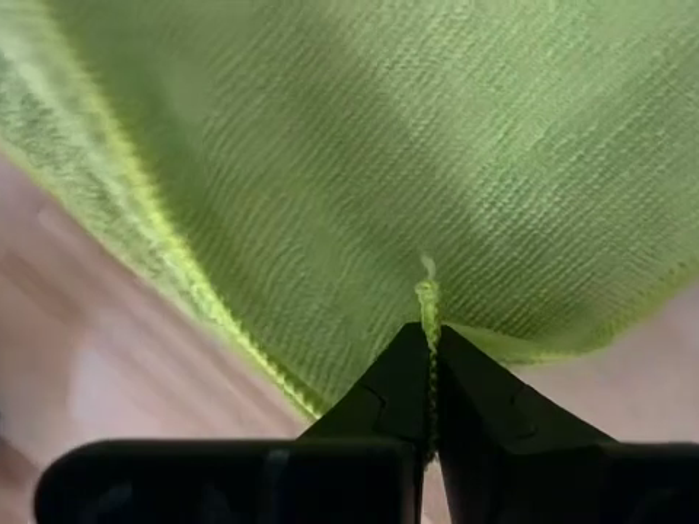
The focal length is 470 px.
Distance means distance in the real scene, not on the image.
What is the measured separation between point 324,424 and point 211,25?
0.319 ft

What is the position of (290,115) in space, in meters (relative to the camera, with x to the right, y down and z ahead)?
(-0.014, -0.035, 0.116)

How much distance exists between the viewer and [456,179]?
0.112 metres

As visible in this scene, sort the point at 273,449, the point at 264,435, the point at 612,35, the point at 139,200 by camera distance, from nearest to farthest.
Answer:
the point at 273,449
the point at 612,35
the point at 139,200
the point at 264,435

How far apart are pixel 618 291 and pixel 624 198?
0.024m

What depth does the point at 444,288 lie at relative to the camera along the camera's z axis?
0.119m

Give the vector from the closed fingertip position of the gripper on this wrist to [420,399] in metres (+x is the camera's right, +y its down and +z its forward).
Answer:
(-0.009, 0.000, -0.039)

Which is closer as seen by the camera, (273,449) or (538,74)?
(273,449)

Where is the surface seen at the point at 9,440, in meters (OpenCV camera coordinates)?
(-0.112, 0.059, 0.164)

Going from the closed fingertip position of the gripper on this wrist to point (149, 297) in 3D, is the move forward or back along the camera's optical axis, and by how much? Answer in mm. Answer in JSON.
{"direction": "forward", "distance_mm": 32}

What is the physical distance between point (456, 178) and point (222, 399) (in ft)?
0.312

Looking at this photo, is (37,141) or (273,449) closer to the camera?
(273,449)

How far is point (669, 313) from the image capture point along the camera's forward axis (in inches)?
4.55

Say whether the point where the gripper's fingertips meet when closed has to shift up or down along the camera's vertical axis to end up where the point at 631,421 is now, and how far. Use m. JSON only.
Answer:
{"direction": "down", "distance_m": 0.025}

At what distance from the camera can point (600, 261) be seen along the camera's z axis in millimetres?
110

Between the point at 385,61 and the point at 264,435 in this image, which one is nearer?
the point at 385,61

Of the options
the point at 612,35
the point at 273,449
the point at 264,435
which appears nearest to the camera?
the point at 273,449

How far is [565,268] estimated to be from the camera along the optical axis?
4.39 inches

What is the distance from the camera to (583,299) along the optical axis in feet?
0.373

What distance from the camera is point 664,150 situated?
0.333 ft

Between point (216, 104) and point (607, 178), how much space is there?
0.095 metres

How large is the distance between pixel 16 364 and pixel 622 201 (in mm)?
180

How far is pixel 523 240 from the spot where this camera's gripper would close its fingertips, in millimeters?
34

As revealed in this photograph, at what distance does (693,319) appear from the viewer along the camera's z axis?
11.4cm

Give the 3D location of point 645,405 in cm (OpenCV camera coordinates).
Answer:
(8.2, 4.0, 12.3)

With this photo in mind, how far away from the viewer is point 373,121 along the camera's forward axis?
113 millimetres

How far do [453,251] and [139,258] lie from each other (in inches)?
3.30
